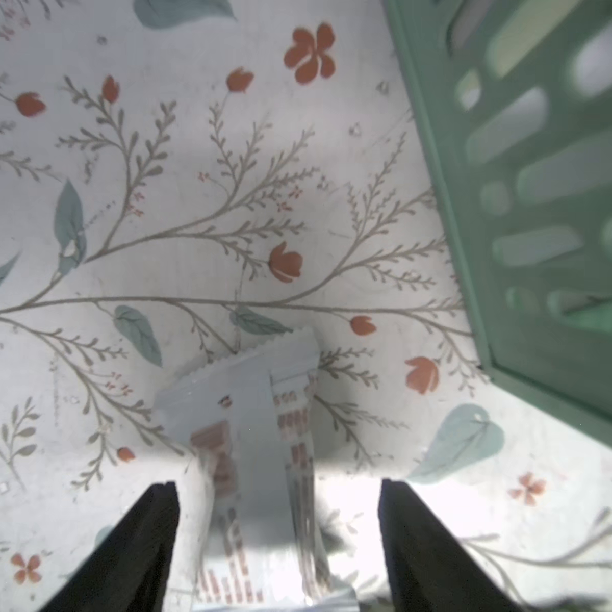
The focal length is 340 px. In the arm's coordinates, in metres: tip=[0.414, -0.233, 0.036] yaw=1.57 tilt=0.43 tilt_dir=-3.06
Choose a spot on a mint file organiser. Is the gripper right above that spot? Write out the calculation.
Mint file organiser: at (578, 211)
Where the gripper would land: (273, 500)
Gap right in the image ≈ 0.055 m
Gap up in the image ≈ 0.067 m
Image right, in the arm's axes = (cos(yaw), sin(yaw)) = (cos(1.57), sin(1.57)) = (0.001, 1.000)
Image up, in the arm's axes = (-sin(yaw), cos(yaw)) = (-1.000, 0.001)
Move = gap right · image right + gap up · image up = 0.055 · (0.001, 1.000) + 0.067 · (-1.000, 0.001) = (-0.067, 0.055) m
Target = tip + move = (0.414, -0.233) + (-0.067, 0.055) = (0.347, -0.178) m
Distance to move = √((-0.067)² + 0.055²) = 0.087 m
Lined up (within 0.02 m)? 0.087 ≥ 0.02, so no
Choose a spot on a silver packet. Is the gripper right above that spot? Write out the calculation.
Silver packet: at (250, 423)
Where the gripper would land: (273, 500)
Gap right in the image ≈ -0.006 m
Gap up in the image ≈ 0.021 m
Image right, in the arm's axes = (cos(yaw), sin(yaw)) = (cos(1.57), sin(1.57)) = (0.001, 1.000)
Image up, in the arm's axes = (-sin(yaw), cos(yaw)) = (-1.000, 0.001)
Move = gap right · image right + gap up · image up = -0.006 · (0.001, 1.000) + 0.021 · (-1.000, 0.001) = (-0.021, -0.006) m
Target = tip + move = (0.414, -0.233) + (-0.021, -0.006) = (0.393, -0.239) m
Distance to move = √((-0.021)² + (-0.006)²) = 0.022 m
Lined up (within 0.02 m)? 0.022 ≥ 0.02, so no
